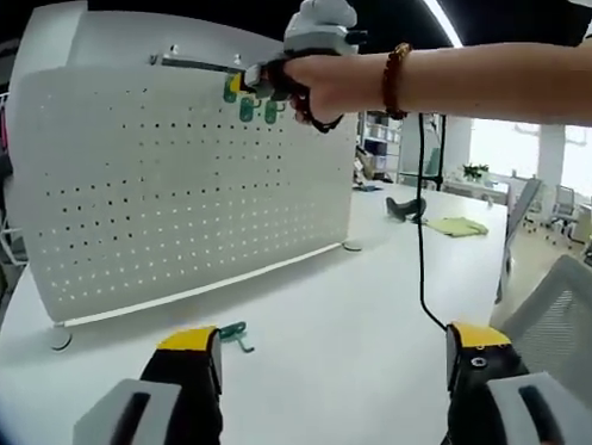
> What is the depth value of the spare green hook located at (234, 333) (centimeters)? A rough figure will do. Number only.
32
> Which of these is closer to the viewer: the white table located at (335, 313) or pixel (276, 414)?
pixel (276, 414)
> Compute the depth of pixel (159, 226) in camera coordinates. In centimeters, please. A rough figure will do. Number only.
35
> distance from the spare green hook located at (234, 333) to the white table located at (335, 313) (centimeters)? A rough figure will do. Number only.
16
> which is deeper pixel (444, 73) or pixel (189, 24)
pixel (189, 24)
